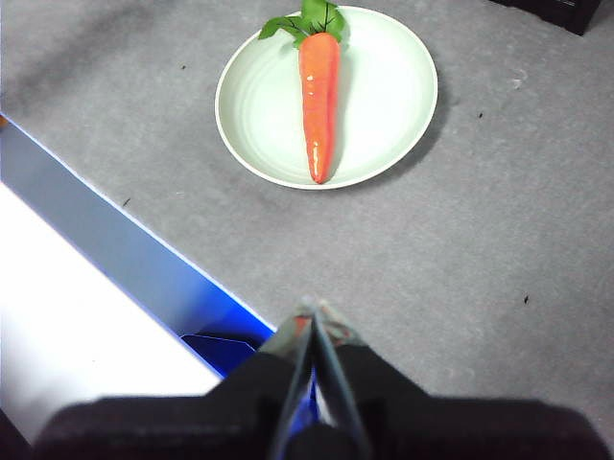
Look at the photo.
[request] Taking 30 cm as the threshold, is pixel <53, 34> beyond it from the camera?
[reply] yep
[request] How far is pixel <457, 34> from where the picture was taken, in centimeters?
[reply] 41.8 cm
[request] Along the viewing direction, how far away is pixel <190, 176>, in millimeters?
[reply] 400 mm
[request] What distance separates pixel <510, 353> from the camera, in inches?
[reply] 12.1 in
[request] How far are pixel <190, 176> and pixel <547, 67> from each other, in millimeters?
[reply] 337 mm
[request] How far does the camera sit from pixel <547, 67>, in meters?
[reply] 0.388 m
